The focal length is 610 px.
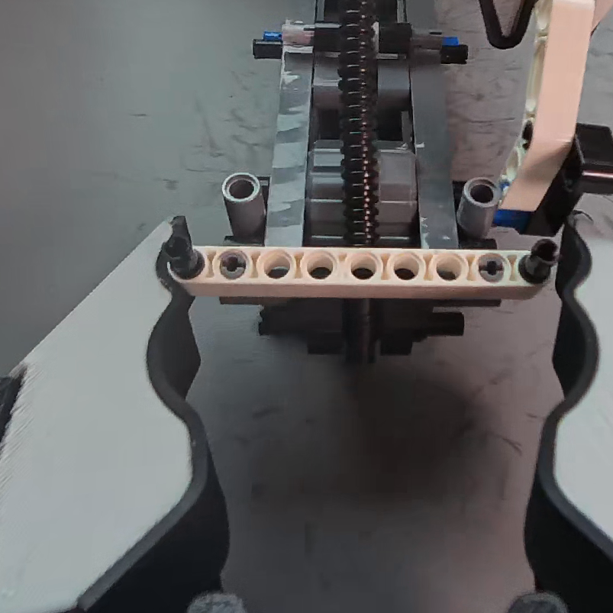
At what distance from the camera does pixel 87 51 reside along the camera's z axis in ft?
0.714

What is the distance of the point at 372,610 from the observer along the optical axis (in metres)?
0.149

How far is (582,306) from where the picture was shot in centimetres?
9.7

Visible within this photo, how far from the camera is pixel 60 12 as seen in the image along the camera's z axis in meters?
0.225

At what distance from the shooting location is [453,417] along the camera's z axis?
163 mm

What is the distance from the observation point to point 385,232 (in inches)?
5.28

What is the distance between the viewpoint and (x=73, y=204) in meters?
0.195

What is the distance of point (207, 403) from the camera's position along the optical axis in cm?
17.1

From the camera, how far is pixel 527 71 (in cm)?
20.4
